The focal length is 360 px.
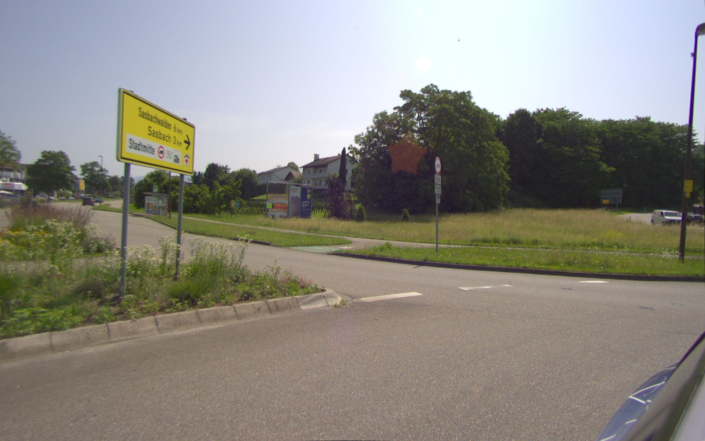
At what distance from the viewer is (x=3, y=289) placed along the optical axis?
5.24m

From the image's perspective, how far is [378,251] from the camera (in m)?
12.6

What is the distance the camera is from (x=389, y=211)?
2214 inches

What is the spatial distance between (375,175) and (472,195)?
14677mm

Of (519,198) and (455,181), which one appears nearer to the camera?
(455,181)

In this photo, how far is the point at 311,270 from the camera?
30.0ft

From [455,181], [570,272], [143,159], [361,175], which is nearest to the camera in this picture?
[143,159]

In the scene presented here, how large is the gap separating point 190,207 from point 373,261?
45.5m

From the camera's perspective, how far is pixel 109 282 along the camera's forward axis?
5878 mm

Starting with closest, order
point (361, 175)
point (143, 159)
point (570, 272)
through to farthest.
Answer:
1. point (143, 159)
2. point (570, 272)
3. point (361, 175)

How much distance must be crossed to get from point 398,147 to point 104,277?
53468 mm

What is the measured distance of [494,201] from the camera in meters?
55.7

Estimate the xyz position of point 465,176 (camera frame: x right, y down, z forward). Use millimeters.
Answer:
(17258, -5658, 53455)

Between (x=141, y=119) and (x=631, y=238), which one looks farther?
(x=631, y=238)

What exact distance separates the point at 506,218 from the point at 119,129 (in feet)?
140

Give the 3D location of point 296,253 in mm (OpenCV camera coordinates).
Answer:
(-1811, 1244, 12801)

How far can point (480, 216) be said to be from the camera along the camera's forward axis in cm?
4228

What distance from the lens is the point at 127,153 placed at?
5.28m

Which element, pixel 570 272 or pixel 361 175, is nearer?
pixel 570 272

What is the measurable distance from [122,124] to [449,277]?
7256mm

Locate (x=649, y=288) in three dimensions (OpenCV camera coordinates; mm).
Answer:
(6836, 1567, 8257)

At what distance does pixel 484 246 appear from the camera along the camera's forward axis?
16437mm

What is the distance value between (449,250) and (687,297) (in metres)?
7.89
